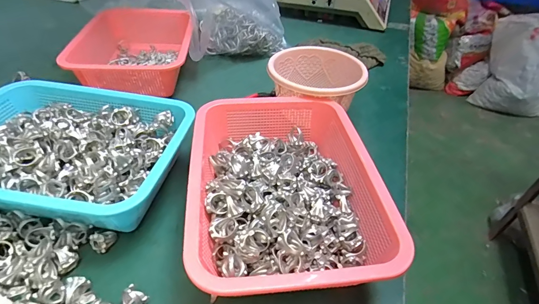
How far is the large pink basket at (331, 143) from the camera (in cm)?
36.6
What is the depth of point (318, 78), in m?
0.470
